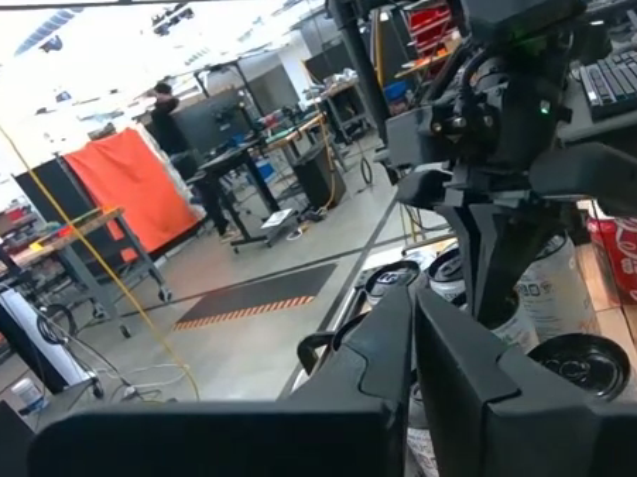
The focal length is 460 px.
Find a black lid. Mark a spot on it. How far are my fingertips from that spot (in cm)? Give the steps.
Where the fingertips would meet: pixel (412, 307), depth ≈ 11.0 cm
Black lid: pixel (581, 356), depth ≈ 24.0 cm
Forward = object depth - fingertip depth = 24.0 - 11.0 = 13.0 cm
Right of the fingertips ≈ 10.1 cm
Down from the fingertips ≈ 4.9 cm
Total distance = √(forward² + right² + down²) = √(13.0² + 10.1² + 4.9²) = 17.2 cm
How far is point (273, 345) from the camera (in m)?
2.672
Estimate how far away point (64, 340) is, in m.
3.043
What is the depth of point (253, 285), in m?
3.654
